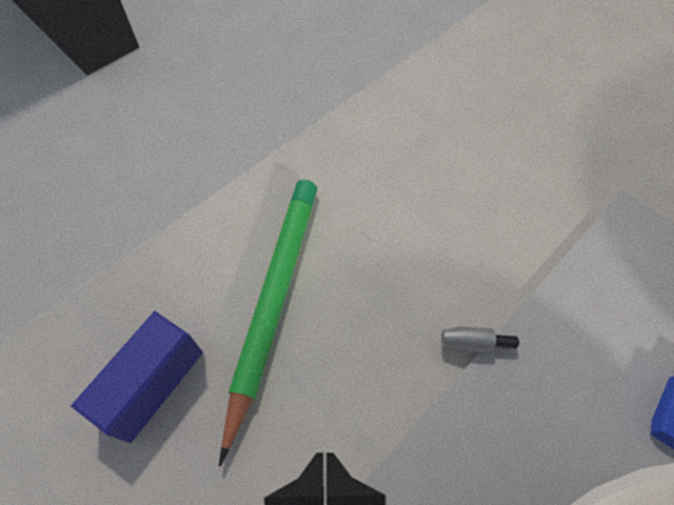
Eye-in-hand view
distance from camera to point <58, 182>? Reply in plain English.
The picture puts point <58, 182> at a depth of 40.0 in.
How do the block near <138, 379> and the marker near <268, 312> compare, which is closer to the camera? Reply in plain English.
Checking the block near <138, 379> against the marker near <268, 312>, the one with less depth is the block.
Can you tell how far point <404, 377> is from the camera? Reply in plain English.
In camera coordinates, point <404, 377> has a depth of 8.2 in.
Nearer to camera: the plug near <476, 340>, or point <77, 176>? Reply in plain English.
Of the plug near <476, 340> and point <77, 176>, the shallower in depth is the plug near <476, 340>.
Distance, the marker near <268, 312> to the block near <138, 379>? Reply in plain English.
The segment joining the marker near <268, 312> and the block near <138, 379> has a length of 2.2 in.
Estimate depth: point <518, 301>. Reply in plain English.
The picture puts point <518, 301> at a depth of 8.8 in.
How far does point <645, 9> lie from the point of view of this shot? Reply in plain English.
The z-distance from the camera to point <645, 9> is 12.8 in.
